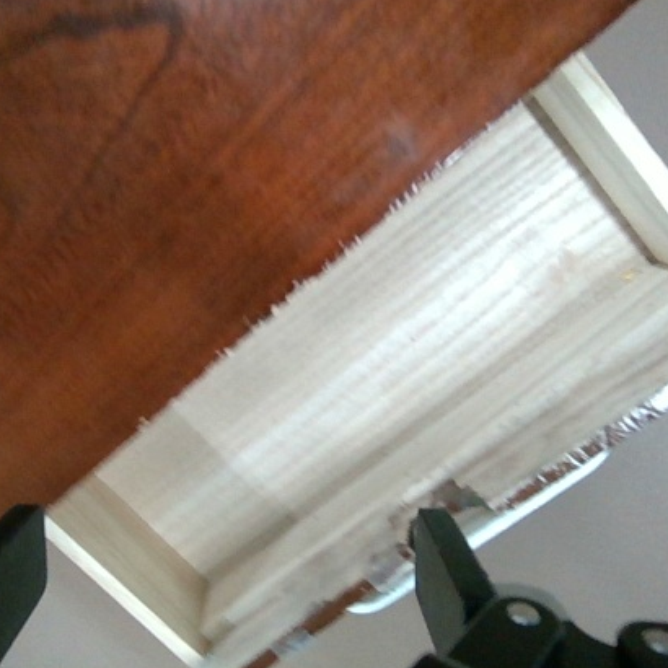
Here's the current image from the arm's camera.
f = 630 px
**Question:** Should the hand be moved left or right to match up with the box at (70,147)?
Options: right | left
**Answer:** left

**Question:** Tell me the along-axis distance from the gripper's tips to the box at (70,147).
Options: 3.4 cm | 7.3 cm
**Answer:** 7.3 cm

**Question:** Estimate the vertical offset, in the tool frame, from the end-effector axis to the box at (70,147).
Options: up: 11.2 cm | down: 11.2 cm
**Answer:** up: 11.2 cm

